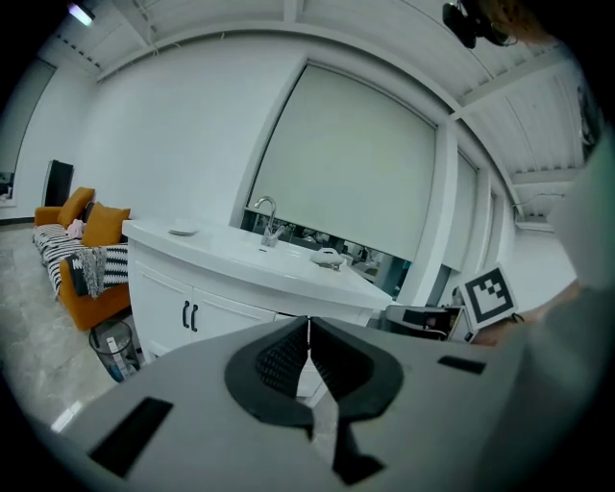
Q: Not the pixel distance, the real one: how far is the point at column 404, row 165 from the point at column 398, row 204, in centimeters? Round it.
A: 39 centimeters
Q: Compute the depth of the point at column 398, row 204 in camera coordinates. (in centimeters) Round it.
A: It's roughly 115 centimeters from the lens.
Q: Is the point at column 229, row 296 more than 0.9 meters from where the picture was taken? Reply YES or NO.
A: NO
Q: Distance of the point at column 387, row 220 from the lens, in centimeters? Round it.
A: It's 116 centimeters away.
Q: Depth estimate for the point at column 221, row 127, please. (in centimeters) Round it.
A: 75 centimeters or so.
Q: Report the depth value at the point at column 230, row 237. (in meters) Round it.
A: About 0.69 meters.
